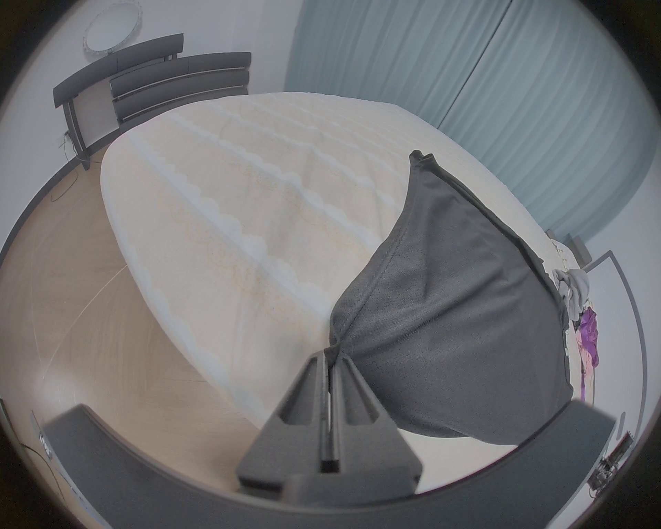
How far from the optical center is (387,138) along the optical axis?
0.330 meters

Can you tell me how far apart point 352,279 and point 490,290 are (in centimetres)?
15.5

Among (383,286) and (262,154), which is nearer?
(383,286)

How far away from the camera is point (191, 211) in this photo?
11.9cm

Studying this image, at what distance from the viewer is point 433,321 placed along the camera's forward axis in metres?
0.113

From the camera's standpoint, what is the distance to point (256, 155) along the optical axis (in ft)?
0.572

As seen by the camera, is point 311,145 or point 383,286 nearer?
point 383,286

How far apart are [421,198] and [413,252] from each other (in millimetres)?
104

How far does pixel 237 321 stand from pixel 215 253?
49 mm

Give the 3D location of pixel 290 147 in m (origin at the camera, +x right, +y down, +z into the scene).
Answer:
(-0.051, -0.150, 0.200)

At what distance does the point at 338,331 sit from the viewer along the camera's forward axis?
0.327ft

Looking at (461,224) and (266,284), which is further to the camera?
(461,224)

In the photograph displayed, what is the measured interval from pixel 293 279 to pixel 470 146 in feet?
5.469

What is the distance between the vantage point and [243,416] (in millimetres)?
83

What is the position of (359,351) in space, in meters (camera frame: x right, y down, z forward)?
(0.017, 0.050, 0.095)

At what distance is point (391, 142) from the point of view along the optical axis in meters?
0.322

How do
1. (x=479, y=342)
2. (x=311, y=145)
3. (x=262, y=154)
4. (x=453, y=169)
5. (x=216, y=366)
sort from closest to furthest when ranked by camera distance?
(x=216, y=366) < (x=479, y=342) < (x=262, y=154) < (x=311, y=145) < (x=453, y=169)

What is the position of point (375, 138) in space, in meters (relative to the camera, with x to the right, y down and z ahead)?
(0.090, -0.251, 0.304)

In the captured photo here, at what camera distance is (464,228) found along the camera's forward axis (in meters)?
0.194

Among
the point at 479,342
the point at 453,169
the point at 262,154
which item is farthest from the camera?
the point at 453,169

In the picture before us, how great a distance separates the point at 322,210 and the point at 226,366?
14.0 centimetres

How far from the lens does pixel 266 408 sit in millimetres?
81

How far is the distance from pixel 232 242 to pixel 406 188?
22.2 centimetres
